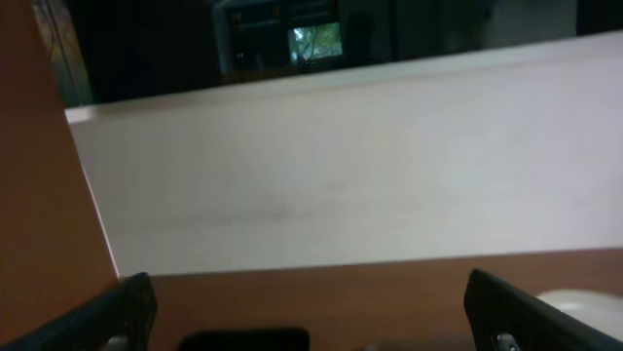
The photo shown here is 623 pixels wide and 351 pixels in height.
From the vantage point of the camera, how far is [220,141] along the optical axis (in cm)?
61.2

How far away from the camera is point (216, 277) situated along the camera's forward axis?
2.234 feet

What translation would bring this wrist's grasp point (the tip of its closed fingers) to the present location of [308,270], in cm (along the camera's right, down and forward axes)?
(-0.9, 16.3, 56.6)

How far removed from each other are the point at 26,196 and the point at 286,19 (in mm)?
565

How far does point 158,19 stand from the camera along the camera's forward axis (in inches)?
25.51

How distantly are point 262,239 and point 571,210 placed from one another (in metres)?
0.61

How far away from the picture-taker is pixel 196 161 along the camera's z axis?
2.060 feet

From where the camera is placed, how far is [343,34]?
1.986 ft

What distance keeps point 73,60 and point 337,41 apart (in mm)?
581

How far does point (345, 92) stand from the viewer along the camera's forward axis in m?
0.57

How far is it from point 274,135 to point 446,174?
33.3cm

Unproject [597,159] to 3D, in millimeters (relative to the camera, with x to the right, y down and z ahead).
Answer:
(514, -31, 564)

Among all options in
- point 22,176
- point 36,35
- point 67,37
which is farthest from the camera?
point 67,37

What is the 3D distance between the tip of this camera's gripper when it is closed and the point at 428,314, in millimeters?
479

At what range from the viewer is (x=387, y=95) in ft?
1.84

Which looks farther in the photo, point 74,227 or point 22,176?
point 74,227

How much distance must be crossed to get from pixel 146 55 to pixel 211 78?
15.1cm

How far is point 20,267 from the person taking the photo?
52.5 cm

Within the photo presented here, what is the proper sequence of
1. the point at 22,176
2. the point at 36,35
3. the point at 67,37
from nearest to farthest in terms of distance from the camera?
the point at 22,176 < the point at 36,35 < the point at 67,37

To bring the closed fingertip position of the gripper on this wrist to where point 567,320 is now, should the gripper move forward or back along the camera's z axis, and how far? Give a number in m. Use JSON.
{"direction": "back", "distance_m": 0.032}

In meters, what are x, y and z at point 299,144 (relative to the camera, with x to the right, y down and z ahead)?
(-0.025, -0.060, 0.601)

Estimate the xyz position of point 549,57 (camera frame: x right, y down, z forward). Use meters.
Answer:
(0.395, -0.199, 0.522)

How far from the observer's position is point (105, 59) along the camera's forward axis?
684 millimetres

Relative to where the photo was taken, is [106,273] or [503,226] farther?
[106,273]

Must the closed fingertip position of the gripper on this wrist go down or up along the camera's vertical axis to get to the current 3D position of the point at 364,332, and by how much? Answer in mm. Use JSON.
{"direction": "down", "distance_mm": 204}

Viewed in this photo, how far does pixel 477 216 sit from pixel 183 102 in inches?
23.90
